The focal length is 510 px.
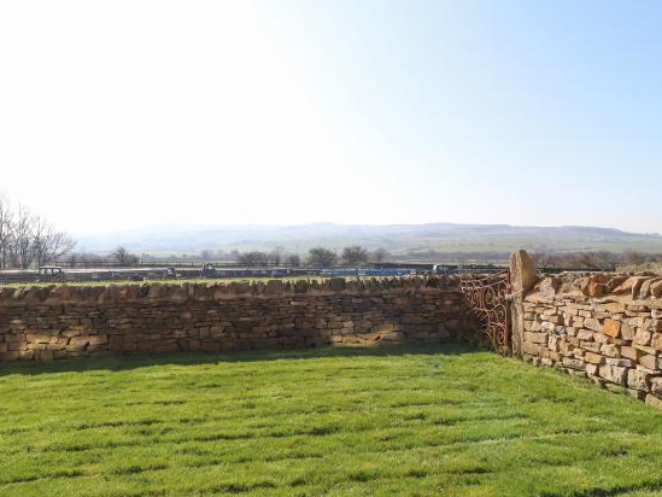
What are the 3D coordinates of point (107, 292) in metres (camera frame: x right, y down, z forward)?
(-4.75, 0.95, 10.64)

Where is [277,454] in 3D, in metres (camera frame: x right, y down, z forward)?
(-0.52, 2.01, 4.89)

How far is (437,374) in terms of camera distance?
8.40m

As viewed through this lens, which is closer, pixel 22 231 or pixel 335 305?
pixel 335 305

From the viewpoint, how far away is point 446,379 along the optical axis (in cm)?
807

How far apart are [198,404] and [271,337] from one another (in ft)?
14.3

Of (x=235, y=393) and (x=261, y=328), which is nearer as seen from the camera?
(x=235, y=393)

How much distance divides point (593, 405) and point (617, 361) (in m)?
1.15

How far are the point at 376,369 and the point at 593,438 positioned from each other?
12.9ft

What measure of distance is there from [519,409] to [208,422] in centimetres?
385

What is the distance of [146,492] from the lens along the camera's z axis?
407 centimetres

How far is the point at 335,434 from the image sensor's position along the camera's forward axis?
5.45 metres

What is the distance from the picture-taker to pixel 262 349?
10851 millimetres

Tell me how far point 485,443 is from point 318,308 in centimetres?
641

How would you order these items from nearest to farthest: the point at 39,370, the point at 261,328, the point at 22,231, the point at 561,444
the point at 561,444 → the point at 39,370 → the point at 261,328 → the point at 22,231

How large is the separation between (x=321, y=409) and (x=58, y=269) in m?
37.2

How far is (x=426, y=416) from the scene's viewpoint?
6094 millimetres

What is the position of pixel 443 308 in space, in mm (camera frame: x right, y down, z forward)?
(2562, 1383, 11756)

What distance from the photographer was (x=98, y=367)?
9.37 metres

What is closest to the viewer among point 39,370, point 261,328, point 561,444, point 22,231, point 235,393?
point 561,444

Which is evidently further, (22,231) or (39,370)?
(22,231)

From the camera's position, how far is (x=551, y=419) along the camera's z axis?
6.03 m

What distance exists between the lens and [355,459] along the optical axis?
4761 millimetres
